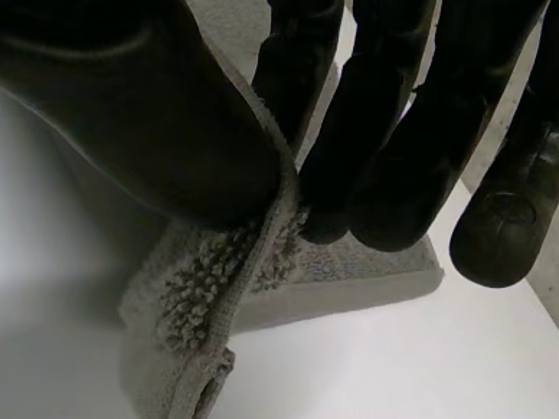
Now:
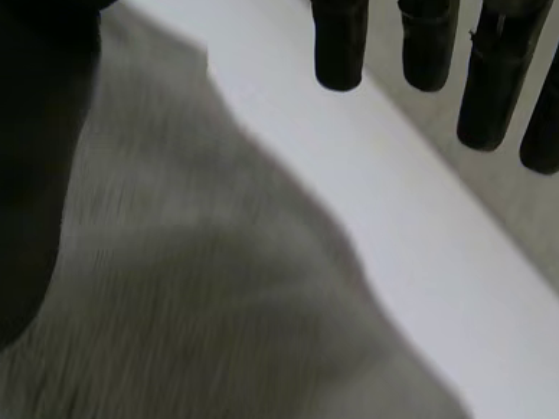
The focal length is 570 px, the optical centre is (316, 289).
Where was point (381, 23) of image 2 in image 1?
out of view
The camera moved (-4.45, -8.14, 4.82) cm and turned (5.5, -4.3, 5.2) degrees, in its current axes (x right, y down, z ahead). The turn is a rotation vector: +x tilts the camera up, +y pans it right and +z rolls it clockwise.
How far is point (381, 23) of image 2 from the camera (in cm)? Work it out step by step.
In image 1: out of view, so can't triangulate
Depth ≈ 69.8 cm
